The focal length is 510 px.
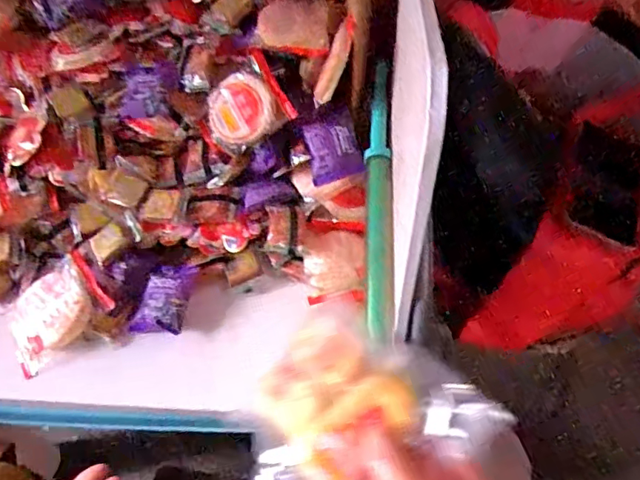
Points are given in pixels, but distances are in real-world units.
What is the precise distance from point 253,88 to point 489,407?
45.2 cm

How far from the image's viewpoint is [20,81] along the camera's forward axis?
69.9 centimetres

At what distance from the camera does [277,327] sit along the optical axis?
0.535m

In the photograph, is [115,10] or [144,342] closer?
[144,342]

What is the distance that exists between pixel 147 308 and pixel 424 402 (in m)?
0.344

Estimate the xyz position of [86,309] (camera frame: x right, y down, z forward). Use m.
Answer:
(-0.251, 0.074, 0.546)

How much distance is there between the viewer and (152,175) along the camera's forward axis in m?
0.639

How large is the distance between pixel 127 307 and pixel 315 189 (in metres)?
0.247

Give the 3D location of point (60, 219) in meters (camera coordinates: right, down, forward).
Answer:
(-0.318, -0.025, 0.622)

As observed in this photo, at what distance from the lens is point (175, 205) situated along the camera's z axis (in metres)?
0.611

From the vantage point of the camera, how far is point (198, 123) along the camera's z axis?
629mm

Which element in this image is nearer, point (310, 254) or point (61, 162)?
point (310, 254)

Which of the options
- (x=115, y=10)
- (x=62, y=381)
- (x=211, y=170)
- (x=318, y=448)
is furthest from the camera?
(x=115, y=10)

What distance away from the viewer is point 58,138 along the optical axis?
2.122 feet

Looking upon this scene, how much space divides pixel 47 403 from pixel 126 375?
84 millimetres

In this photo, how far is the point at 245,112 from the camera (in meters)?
0.611

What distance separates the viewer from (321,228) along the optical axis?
58.5 cm

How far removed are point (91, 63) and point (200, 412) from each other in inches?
17.90

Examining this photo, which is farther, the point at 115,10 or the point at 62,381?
the point at 115,10

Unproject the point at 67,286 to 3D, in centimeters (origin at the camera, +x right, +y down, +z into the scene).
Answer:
(-27.6, 5.1, 55.6)

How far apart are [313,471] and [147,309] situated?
0.313m

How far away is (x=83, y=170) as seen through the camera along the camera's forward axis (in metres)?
0.639

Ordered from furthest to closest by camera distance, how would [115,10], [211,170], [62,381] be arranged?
[115,10] → [211,170] → [62,381]
